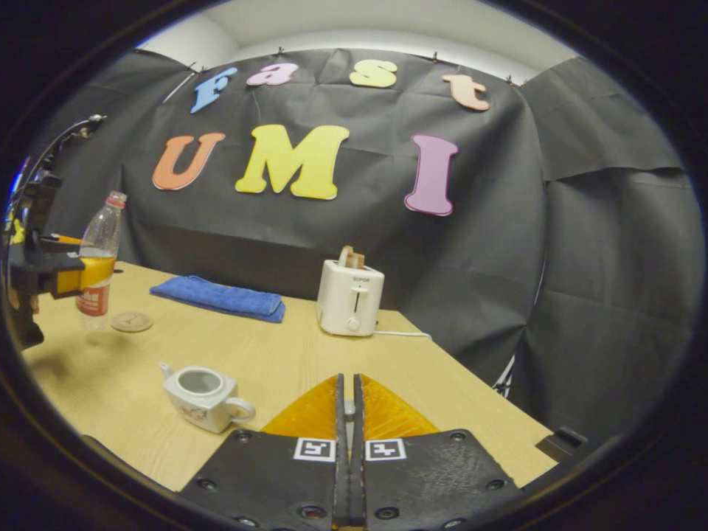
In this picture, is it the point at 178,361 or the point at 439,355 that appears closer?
the point at 178,361

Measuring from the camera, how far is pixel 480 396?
29.2 centimetres

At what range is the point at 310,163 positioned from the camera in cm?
70.1

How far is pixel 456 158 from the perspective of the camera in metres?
0.68

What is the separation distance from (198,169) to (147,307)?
586 millimetres

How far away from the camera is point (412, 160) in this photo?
2.252 ft

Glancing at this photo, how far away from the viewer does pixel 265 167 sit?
706mm

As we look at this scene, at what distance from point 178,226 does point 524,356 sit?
130.2 cm

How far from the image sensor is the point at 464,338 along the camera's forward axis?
73.2 centimetres

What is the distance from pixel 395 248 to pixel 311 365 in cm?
48.6

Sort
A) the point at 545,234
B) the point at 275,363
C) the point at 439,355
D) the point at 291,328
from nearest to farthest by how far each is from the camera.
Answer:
the point at 275,363, the point at 439,355, the point at 291,328, the point at 545,234

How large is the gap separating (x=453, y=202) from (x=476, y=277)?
279 mm

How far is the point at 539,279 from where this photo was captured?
0.65 m

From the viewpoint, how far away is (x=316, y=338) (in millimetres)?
490

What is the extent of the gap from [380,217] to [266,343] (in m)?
0.51

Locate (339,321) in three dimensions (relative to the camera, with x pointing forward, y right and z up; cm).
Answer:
(53.0, -3.1, -14.0)

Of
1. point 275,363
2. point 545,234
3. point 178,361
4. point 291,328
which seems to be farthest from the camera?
point 545,234

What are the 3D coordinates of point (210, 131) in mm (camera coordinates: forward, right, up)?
(675, -531, 602)

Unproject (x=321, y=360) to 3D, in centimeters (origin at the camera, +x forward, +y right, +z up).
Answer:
(39.2, -5.6, -18.6)

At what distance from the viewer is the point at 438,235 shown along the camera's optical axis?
2.374 ft

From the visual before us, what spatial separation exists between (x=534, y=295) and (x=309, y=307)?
29.56 inches

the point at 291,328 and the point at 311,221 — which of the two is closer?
the point at 291,328

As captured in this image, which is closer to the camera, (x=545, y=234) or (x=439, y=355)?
(x=439, y=355)
